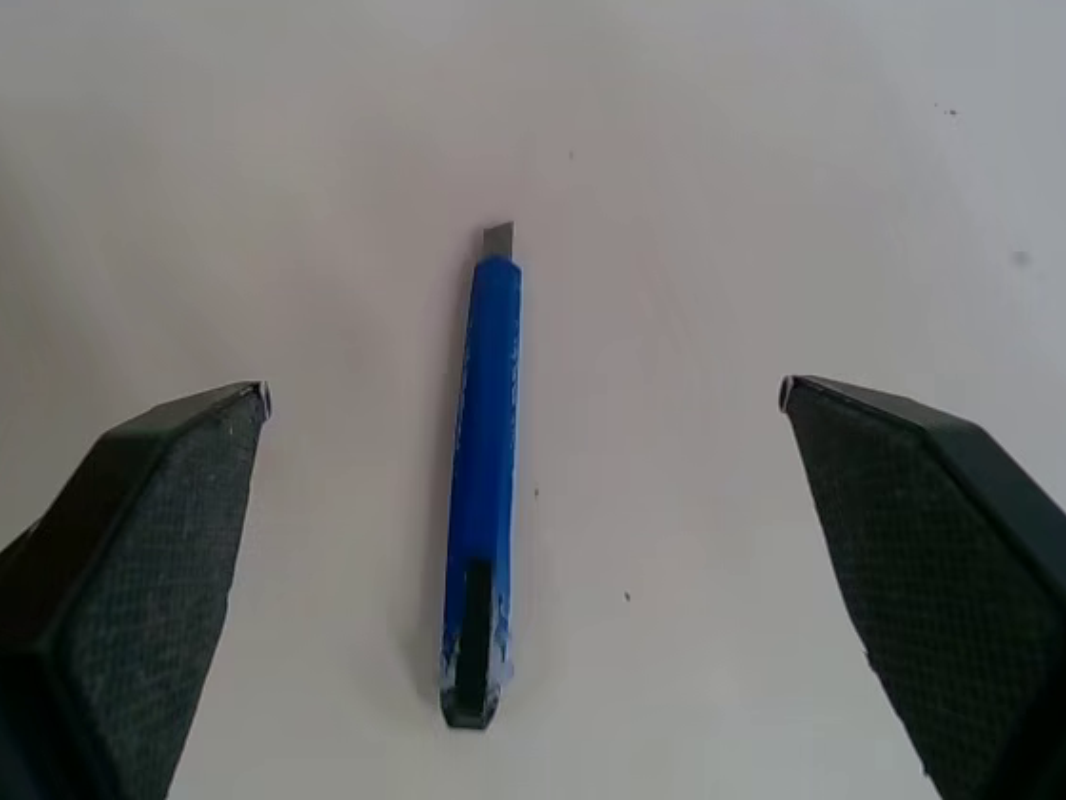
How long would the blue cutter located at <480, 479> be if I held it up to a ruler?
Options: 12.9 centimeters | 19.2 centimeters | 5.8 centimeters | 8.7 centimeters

12.9 centimeters

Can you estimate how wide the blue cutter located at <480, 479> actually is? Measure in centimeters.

1.6 centimeters

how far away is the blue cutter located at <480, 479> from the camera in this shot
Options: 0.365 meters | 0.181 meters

0.181 meters

